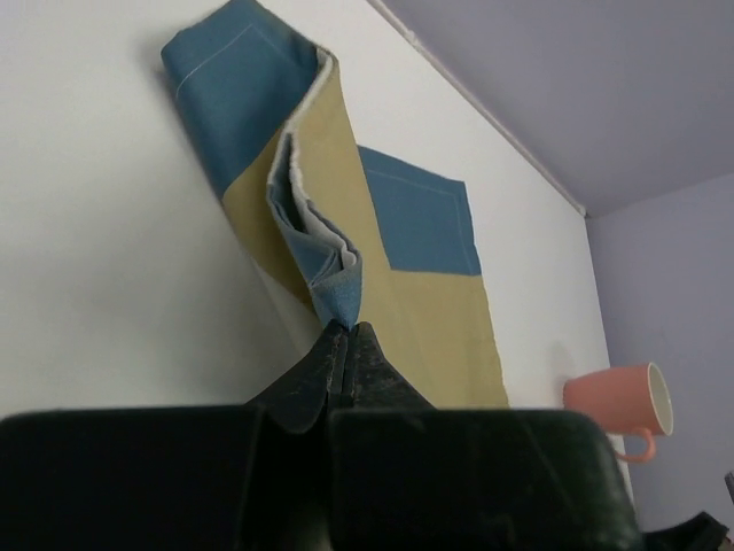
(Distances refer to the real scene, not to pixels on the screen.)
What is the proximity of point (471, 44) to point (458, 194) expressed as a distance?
207mm

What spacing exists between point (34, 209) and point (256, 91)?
0.161 meters

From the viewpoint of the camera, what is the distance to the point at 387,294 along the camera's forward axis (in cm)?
34.7

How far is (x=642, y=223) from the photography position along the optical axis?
0.824m

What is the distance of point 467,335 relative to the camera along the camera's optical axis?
428 millimetres

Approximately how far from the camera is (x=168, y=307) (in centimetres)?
23.2

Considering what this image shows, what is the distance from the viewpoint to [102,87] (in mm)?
241

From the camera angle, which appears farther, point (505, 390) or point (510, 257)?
point (510, 257)

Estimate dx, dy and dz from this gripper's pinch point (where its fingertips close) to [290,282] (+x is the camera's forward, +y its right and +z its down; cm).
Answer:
(13.6, -4.5, -1.6)

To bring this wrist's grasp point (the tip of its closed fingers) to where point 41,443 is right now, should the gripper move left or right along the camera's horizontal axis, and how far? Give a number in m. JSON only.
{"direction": "left", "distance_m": 0.018}

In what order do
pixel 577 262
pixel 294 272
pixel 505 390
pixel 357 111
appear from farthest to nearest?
pixel 577 262 → pixel 505 390 → pixel 357 111 → pixel 294 272

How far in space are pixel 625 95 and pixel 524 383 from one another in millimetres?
432

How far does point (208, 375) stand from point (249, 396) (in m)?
0.027

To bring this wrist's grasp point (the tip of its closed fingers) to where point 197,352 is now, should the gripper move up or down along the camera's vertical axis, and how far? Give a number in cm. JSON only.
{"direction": "down", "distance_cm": 2.1}

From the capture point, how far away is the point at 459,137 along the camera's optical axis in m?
0.551

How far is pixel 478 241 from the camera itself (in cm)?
51.0

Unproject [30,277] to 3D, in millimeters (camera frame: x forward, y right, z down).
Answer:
(193, -148, -2)

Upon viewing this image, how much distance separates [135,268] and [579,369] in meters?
0.588

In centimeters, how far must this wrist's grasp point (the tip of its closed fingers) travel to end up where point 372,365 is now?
4.6

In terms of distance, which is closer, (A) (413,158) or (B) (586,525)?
(B) (586,525)

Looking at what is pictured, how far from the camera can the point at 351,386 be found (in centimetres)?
9.2

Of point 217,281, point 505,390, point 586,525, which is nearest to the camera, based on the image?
point 586,525

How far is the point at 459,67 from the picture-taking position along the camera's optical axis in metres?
0.584

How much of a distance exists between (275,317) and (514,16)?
0.467 m

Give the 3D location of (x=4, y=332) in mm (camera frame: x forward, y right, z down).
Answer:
(181, -150, 21)

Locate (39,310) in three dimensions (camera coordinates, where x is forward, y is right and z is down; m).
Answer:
(0.192, -0.143, 0.012)

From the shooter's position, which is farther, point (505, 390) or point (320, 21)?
point (505, 390)
